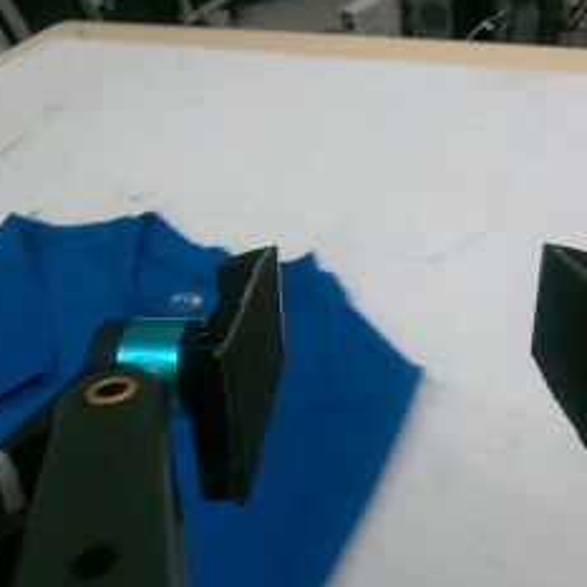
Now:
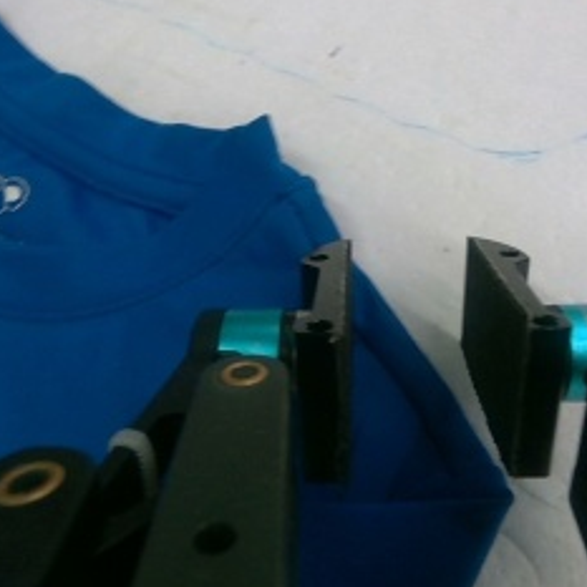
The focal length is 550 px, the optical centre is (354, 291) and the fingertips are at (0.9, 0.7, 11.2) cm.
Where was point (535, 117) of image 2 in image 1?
[436, 240]
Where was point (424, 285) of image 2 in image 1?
[406, 333]
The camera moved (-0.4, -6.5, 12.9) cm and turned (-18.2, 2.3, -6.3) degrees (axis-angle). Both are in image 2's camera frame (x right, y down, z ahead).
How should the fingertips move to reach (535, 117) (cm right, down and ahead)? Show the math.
Match in image 1: (436, 240)
Lens distortion: small
Without the rotation = (436, 240) rotated by (18.2, -2.3, 6.3) degrees = (435, 62)
Disparity in x = 435 - 535 = -100 px
Pixels from centre = 435 - 354 = 81 px
Depth = (focal length * move right - pixels from centre * move ahead) / disparity = (550 * (-0.4) - 81 * 12.9) / (-100) = (-220 - 1044.9) / (-100) = -1264.9 / (-100) = 12.6 cm
Right of the camera = (x - centre x) * depth / focal length = (535 - 354) * 12.6 / 550 = 4.1 cm
Down from the camera = (y - centre y) * depth / focal length = (117 - 291) * 12.6 / 550 = -4.0 cm
From the fingertips = (right, down, depth) - fingertips = (4.1, -4.0, 12.6) - (0.9, 0.7, 11.2) = (3.2, -4.7, 1.4) cm
Would closing now pinch that exact spot? no
